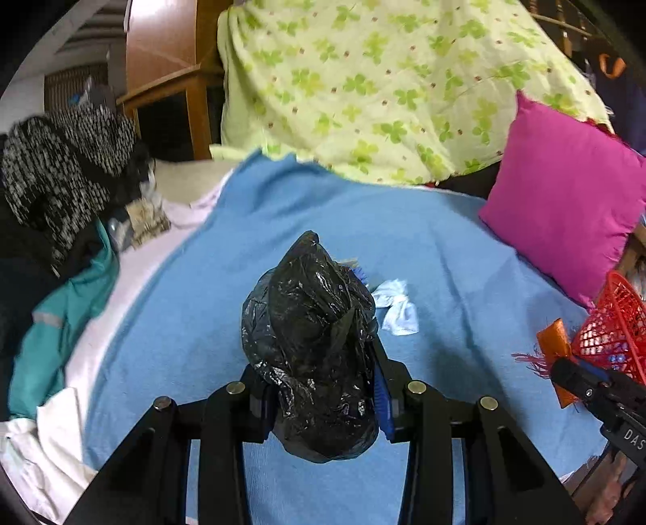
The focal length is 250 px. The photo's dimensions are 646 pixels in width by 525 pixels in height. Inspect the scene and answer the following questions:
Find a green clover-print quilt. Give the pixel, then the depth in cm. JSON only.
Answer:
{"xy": [384, 89], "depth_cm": 73.2}

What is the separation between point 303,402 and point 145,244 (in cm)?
60.6

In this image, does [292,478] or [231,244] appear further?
[231,244]

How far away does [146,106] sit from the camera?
0.631m

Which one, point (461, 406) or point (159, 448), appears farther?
point (461, 406)

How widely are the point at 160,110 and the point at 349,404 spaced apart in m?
1.123

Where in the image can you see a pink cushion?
(565, 198)

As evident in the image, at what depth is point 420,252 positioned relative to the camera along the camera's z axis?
0.424 m

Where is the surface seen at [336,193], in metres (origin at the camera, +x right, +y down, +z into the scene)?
(0.037, -0.223, 0.636)

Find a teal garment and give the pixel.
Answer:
(61,323)

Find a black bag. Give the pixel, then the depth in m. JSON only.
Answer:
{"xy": [313, 347], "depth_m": 0.083}

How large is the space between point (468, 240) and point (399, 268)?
214mm

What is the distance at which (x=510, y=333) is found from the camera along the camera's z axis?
28.3 centimetres

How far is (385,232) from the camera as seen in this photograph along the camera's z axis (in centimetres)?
47.8

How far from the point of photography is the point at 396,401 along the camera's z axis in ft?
0.235

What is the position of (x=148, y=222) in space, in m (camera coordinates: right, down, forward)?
(-0.450, -0.140, 0.515)

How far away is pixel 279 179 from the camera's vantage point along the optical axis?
592 mm

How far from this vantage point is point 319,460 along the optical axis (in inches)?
3.29

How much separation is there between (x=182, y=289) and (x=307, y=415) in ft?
1.190

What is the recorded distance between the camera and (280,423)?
81 millimetres

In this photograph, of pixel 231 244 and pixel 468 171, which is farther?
pixel 468 171

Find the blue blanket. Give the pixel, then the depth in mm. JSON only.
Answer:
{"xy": [444, 250], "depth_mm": 425}

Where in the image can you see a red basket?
(618, 323)
